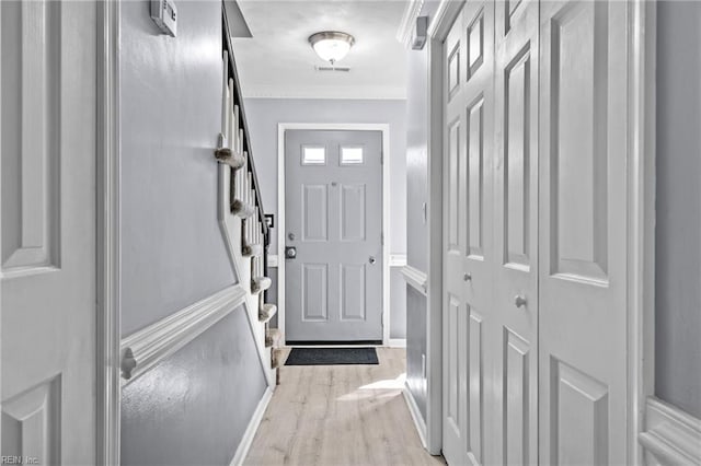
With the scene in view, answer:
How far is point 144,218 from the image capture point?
48.1 inches

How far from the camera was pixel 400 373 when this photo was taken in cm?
389

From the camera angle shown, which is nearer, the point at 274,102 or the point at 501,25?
the point at 501,25

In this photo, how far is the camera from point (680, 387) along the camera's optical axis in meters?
0.72

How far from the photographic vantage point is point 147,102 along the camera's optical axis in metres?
1.24

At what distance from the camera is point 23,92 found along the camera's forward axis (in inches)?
29.5

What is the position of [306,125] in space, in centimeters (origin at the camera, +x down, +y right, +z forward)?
(-103, -43, 481)

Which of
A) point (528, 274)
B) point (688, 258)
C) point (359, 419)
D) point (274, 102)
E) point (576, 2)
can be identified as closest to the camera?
point (688, 258)

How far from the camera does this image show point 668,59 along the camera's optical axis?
0.75m

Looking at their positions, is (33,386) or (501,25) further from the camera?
(501,25)

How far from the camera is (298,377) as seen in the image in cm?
375

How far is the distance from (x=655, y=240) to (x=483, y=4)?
1320 mm

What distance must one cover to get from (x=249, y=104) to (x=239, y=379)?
3.17 metres

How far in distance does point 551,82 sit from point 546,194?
0.27 m

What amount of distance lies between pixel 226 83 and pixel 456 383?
165 centimetres

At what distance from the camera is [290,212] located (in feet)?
15.9

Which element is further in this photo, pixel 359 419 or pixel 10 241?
pixel 359 419

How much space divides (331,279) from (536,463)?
11.8 feet

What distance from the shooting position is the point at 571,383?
1123mm

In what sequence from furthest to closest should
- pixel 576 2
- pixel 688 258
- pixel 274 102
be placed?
1. pixel 274 102
2. pixel 576 2
3. pixel 688 258

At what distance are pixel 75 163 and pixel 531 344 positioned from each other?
1.15 metres

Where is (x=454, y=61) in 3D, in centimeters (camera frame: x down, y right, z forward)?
(-77, 47, 226)

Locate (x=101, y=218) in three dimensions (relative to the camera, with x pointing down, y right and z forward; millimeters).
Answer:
(-29, -485, 976)
